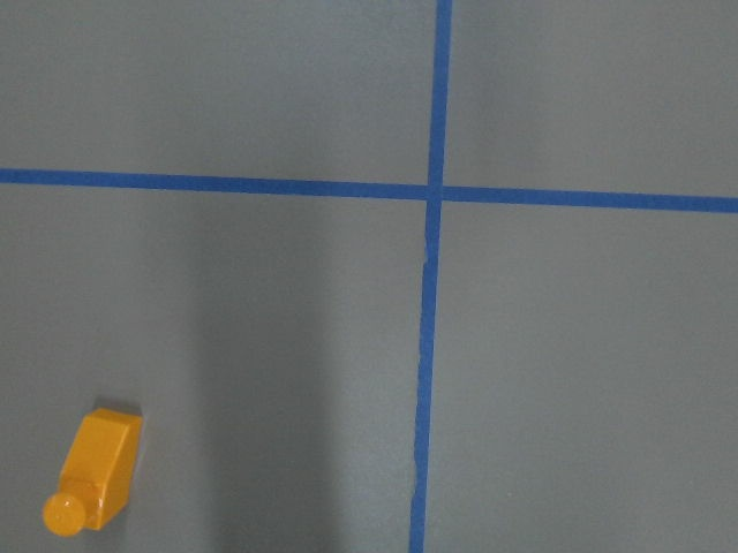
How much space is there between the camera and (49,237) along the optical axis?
1.196 ft

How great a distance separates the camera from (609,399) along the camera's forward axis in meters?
0.357

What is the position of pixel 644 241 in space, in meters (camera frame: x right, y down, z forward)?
(0.180, -0.022, 0.351)

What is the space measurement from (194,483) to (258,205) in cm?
19.7

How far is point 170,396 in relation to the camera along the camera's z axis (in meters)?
0.367

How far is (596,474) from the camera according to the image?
0.359 m

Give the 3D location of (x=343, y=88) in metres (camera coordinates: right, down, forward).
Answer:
(-0.018, -0.124, 0.353)

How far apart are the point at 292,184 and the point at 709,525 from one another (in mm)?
364

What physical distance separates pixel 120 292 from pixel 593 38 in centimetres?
35.7

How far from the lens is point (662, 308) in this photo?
1.158 ft

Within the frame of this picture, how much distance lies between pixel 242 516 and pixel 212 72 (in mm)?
303

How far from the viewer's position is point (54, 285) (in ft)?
1.200

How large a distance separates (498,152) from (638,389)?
0.603 feet

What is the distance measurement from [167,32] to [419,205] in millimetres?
203

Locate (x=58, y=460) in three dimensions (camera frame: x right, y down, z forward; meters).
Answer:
(-0.218, 0.130, 0.371)

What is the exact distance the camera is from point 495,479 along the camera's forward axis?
36.2 centimetres

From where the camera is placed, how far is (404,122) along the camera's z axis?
0.352 metres

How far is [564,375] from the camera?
1.172ft
